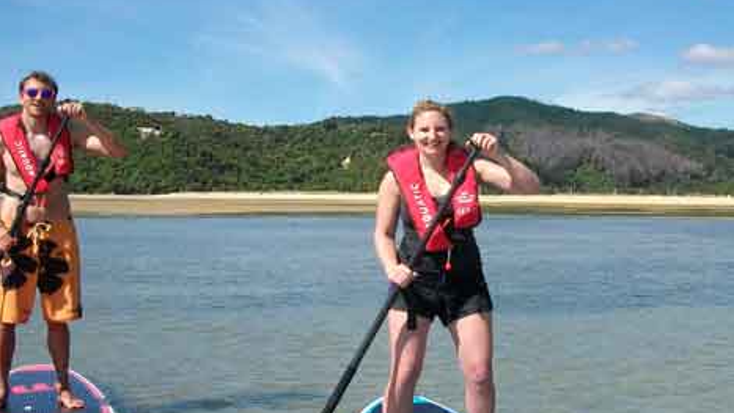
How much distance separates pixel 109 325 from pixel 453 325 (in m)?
7.57

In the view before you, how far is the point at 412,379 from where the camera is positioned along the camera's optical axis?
188 inches

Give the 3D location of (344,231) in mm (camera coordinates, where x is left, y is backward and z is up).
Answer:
(896, -35702, -1019)

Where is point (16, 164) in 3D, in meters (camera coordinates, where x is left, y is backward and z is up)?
(2.37, -5.92, 0.29)

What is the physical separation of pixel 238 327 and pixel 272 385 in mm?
3278

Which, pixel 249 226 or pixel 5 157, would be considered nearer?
pixel 5 157

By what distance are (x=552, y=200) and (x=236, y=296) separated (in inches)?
2424

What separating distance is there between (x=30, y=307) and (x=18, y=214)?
2.15ft

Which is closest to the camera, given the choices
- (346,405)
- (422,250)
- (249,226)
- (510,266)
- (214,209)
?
(422,250)

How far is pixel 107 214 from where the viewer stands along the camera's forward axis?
46.6 meters

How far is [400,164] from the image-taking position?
478 centimetres

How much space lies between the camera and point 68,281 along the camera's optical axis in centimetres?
596

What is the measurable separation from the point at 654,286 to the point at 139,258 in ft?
39.4

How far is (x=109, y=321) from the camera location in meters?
11.7

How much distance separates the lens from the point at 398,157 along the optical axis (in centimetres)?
483

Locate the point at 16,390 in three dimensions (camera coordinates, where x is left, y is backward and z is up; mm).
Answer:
(2624, -6461, -1375)

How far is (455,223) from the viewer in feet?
15.4

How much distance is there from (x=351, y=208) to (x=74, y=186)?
3106cm

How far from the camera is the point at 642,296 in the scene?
1521 cm

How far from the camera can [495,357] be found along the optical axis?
9.73 meters

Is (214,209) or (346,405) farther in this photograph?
(214,209)

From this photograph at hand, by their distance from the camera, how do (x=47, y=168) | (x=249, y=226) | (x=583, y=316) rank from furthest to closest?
(x=249, y=226)
(x=583, y=316)
(x=47, y=168)

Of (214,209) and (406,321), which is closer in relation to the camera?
(406,321)
